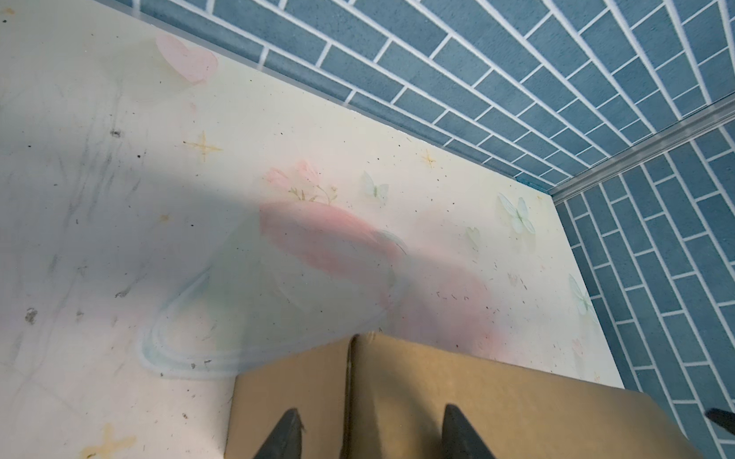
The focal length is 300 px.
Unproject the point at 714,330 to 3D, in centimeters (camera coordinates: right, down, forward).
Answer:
(66.3, 17.8, 55.8)

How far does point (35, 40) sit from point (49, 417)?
257 mm

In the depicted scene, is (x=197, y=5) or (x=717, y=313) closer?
(x=197, y=5)

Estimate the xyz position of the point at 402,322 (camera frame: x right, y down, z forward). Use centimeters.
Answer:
(3.9, 9.9, 33.2)

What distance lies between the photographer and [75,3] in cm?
26.8

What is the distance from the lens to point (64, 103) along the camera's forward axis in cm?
23.2

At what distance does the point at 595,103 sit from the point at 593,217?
0.323 metres

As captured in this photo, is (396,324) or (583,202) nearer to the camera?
(396,324)

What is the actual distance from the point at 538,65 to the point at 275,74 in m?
0.376

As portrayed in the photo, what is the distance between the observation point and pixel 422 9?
1.178ft

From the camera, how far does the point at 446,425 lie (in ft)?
0.269

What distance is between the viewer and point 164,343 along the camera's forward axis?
205mm

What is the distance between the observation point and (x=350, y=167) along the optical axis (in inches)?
14.98

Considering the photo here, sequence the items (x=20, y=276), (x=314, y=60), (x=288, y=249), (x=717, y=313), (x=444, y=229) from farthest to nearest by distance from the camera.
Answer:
(x=717, y=313), (x=444, y=229), (x=314, y=60), (x=288, y=249), (x=20, y=276)

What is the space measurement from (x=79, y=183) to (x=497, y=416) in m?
0.293

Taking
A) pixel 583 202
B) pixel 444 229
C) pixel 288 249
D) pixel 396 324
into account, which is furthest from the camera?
pixel 583 202

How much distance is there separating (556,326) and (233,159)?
0.573 metres

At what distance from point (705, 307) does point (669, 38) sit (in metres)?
0.475

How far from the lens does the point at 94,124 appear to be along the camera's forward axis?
0.237 m

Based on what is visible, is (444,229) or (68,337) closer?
(68,337)

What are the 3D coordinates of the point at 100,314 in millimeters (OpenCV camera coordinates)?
(-175, 52, 193)

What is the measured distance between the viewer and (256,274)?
0.855ft

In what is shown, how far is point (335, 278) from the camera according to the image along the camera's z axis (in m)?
0.304
